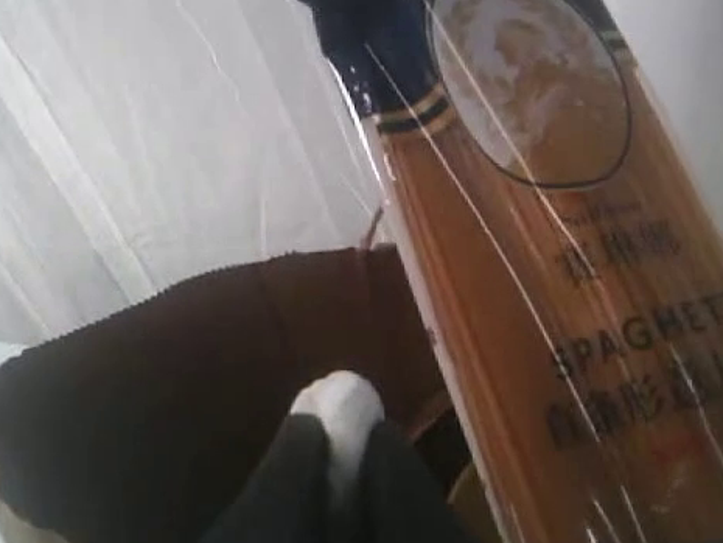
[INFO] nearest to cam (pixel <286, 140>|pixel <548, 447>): Pixel <548, 447>
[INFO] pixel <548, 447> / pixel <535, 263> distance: 44 mm
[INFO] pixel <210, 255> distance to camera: 755 mm
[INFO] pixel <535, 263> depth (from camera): 190 mm
